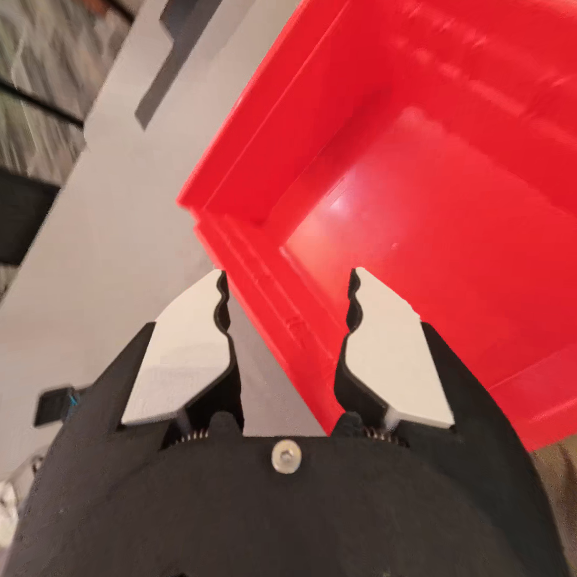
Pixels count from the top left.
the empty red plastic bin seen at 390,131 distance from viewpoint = 8.8 inches
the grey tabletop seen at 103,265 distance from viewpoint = 18.4 inches
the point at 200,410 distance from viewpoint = 2.5 inches
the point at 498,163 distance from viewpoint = 7.3 inches
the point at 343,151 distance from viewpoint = 9.6 inches
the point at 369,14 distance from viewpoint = 6.9 inches
